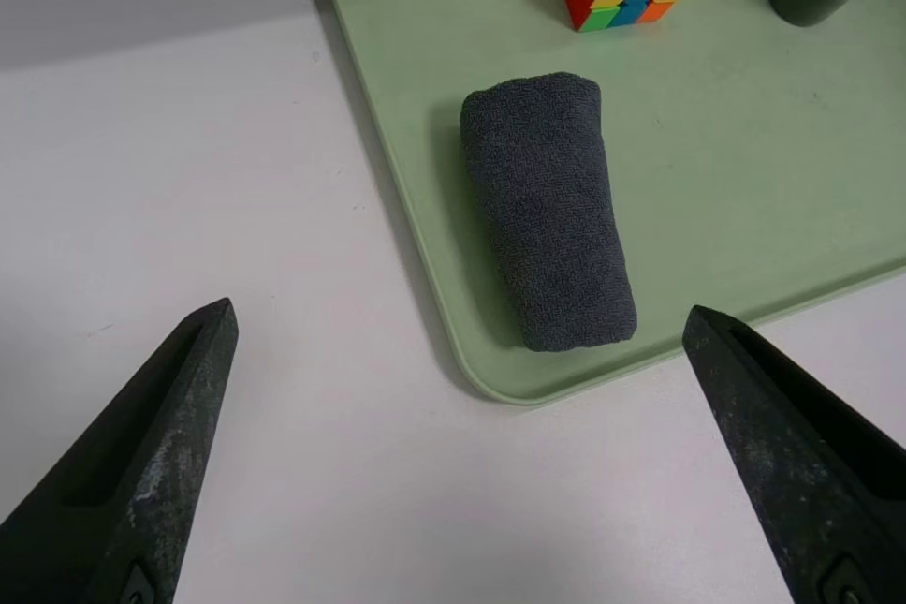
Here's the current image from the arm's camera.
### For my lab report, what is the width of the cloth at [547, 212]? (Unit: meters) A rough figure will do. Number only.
0.06

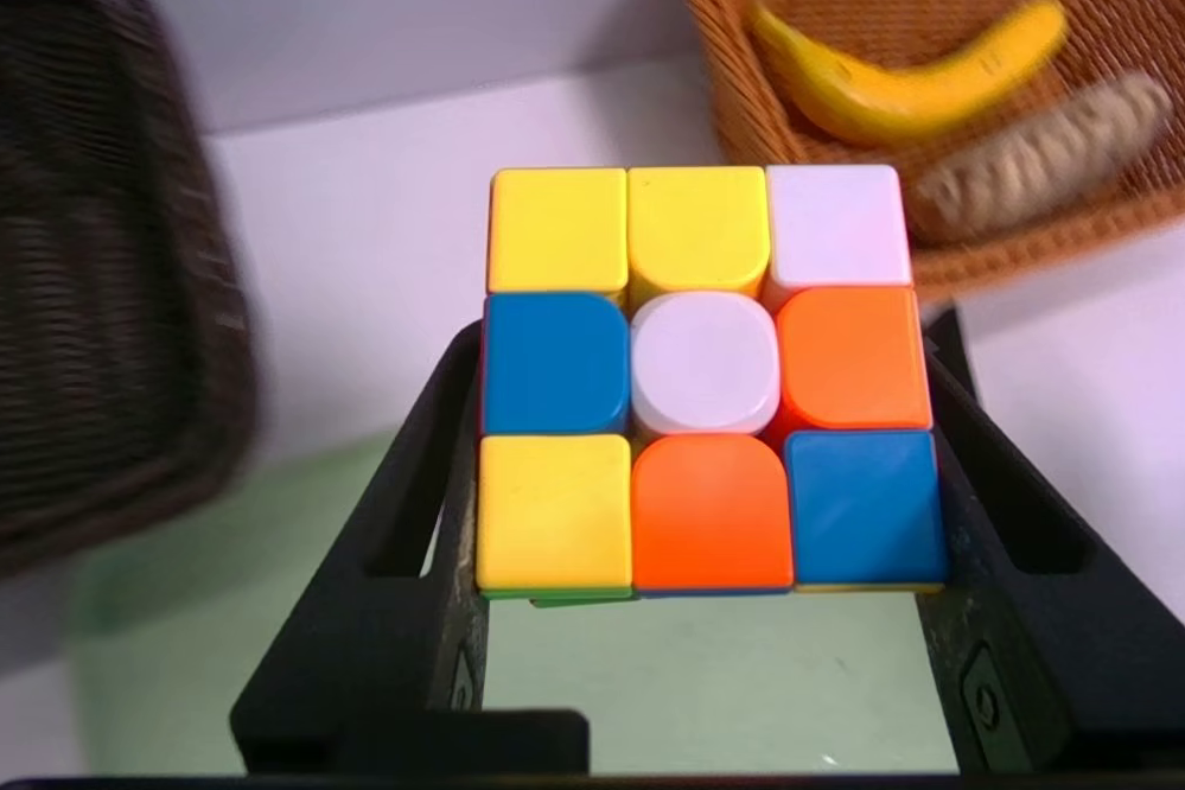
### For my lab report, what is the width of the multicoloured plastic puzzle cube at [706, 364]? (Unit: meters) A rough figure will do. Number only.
0.06

